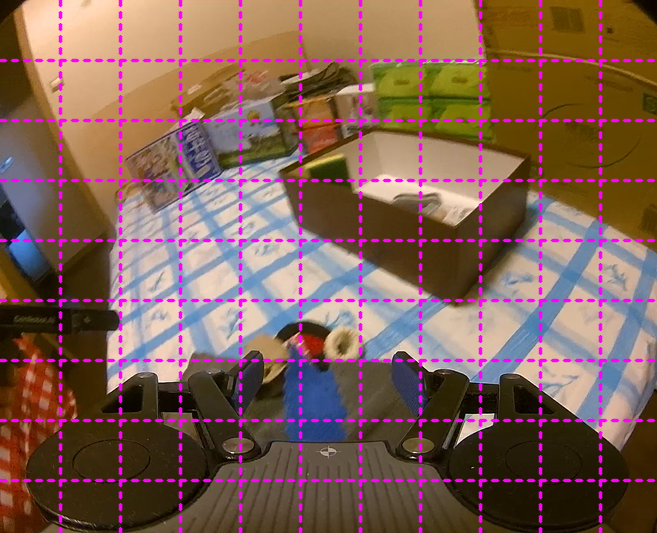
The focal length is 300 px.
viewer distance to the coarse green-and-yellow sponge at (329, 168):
500 mm
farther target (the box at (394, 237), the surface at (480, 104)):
The surface at (480, 104)
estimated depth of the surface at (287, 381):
285 mm
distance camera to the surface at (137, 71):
1157 mm
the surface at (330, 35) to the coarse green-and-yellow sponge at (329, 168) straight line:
1409 mm
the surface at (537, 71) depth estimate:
318 mm
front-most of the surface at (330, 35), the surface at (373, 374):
The surface at (373, 374)
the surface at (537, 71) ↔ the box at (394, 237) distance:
387 mm
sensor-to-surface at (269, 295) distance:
449 mm
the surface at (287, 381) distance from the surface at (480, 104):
587 mm
